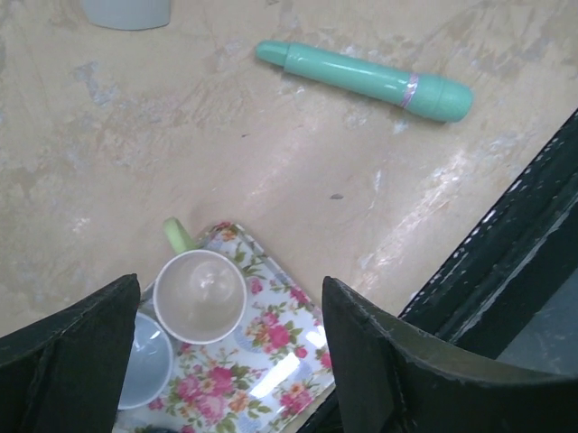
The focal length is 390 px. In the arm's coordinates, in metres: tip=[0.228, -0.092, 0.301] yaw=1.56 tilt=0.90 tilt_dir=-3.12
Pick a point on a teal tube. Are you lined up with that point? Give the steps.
Teal tube: pixel (429, 95)
Where the gripper would land if lowered straight down: (250, 255)
Gap right in the picture ≈ 0.185 m
Gap up in the picture ≈ 0.169 m
Picture right, in the arm's axes = (cos(yaw), sin(yaw)) = (cos(1.56), sin(1.56)) = (0.011, 1.000)
Picture up, in the arm's axes = (-sin(yaw), cos(yaw)) = (-1.000, 0.011)
Move = gap right × picture right + gap up × picture up = 0.185 × (0.011, 1.000) + 0.169 × (-1.000, 0.011) = (-0.167, 0.187) m
Target = tip + move = (0.228, -0.092) + (-0.167, 0.187) = (0.061, 0.095) m
Length of the move = √((-0.167)² + 0.187²) = 0.251 m
Lined up (within 0.02 m)? 0.251 ≥ 0.02, so no
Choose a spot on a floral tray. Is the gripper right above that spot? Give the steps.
Floral tray: pixel (248, 379)
Where the gripper would land if lowered straight down: (250, 255)
Gap right in the picture ≈ -0.002 m
Gap up in the picture ≈ -0.137 m
Picture right, in the arm's axes = (cos(yaw), sin(yaw)) = (cos(1.56), sin(1.56)) = (0.011, 1.000)
Picture up, in the arm's axes = (-sin(yaw), cos(yaw)) = (-1.000, 0.011)
Move = gap right × picture right + gap up × picture up = -0.002 × (0.011, 1.000) + (-0.137) × (-1.000, 0.011) = (0.137, -0.004) m
Target = tip + move = (0.228, -0.092) + (0.137, -0.004) = (0.365, -0.096) m
Length of the move = √(0.137² + (-0.004)²) = 0.137 m
Lined up (within 0.02 m)? 0.137 ≥ 0.02, so no
